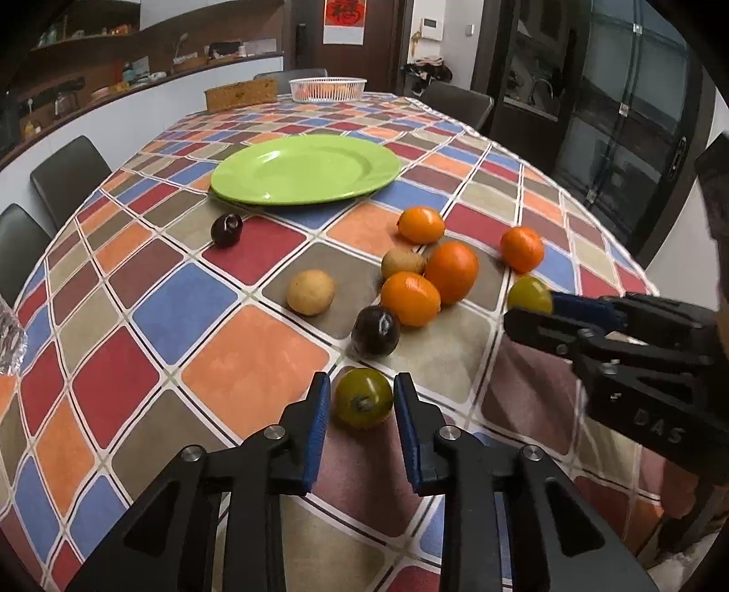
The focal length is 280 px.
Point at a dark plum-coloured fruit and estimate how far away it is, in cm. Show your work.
Pixel: (376, 334)
Edge pixels: (376, 305), (376, 355)
Size in pixels = 355 − 305 = 50 px
Actual size ≈ 2.5 cm
Depth = focal length × actual size ÷ size in pixels = 280 × 2.5 ÷ 50 = 14.0 cm
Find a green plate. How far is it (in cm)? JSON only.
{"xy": [317, 167], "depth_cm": 30.6}
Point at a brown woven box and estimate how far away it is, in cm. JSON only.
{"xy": [254, 91], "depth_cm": 68.3}
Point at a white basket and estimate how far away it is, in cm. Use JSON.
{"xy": [305, 89], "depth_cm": 67.7}
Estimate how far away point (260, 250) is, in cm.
20.7
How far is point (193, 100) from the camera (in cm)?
123.6
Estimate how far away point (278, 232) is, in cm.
22.3
